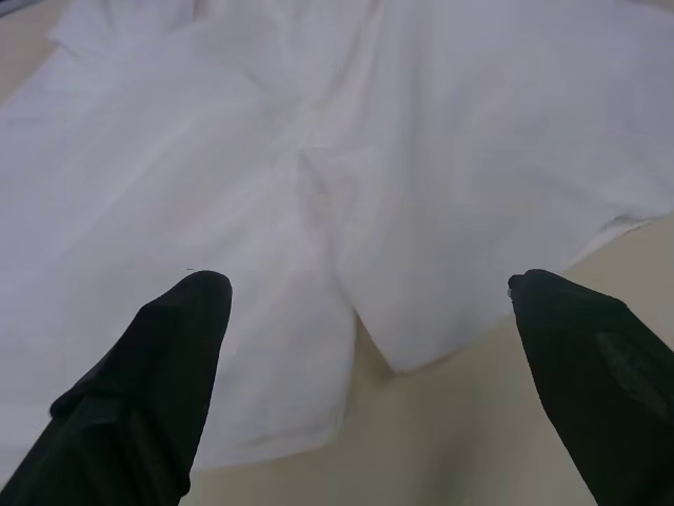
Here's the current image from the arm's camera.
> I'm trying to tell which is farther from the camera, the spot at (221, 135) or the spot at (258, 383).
spot at (221, 135)
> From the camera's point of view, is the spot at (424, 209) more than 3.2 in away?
yep
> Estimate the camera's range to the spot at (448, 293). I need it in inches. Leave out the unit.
6.5
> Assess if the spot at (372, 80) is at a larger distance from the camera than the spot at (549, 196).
yep
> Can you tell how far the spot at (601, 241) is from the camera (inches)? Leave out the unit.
6.8
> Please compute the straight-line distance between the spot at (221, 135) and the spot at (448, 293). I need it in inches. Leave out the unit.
5.8
